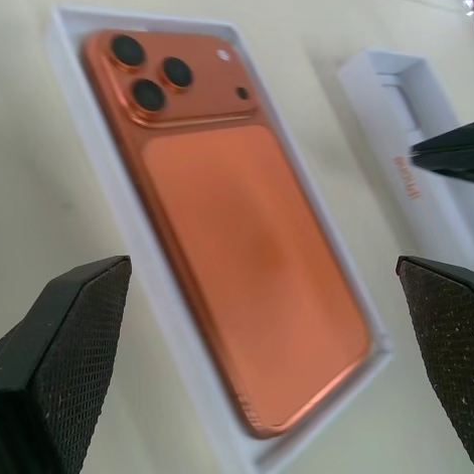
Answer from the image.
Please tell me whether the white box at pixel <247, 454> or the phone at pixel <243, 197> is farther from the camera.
The phone.
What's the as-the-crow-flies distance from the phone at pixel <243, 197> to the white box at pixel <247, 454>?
90 mm.
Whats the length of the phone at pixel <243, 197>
158 mm.
